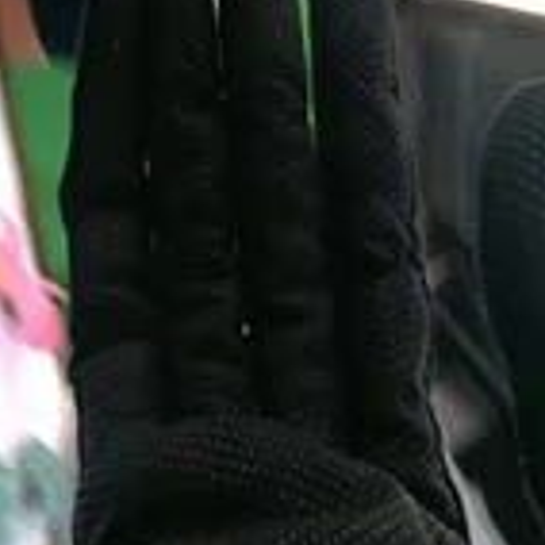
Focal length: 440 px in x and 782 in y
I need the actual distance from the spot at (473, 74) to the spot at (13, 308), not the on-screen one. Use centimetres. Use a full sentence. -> Measured point to point, the spot at (473, 74) and the spot at (13, 308) are 212.1 centimetres apart.
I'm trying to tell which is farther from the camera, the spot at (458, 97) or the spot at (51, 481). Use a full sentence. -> Of the spot at (458, 97) and the spot at (51, 481), the camera is farther from the spot at (458, 97).
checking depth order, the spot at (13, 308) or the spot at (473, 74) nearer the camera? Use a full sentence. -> Of the spot at (13, 308) and the spot at (473, 74), the one in front from the camera's view is the spot at (13, 308).
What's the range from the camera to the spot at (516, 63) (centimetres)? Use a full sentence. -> The spot at (516, 63) appears at a camera distance of 183.9 centimetres.
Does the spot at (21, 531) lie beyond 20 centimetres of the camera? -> Yes.
